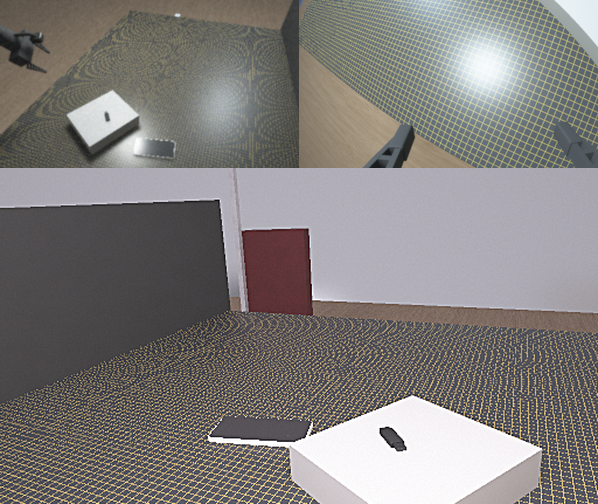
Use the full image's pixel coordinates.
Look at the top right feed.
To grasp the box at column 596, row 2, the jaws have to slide right.
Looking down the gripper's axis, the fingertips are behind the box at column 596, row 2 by 0.172 m.
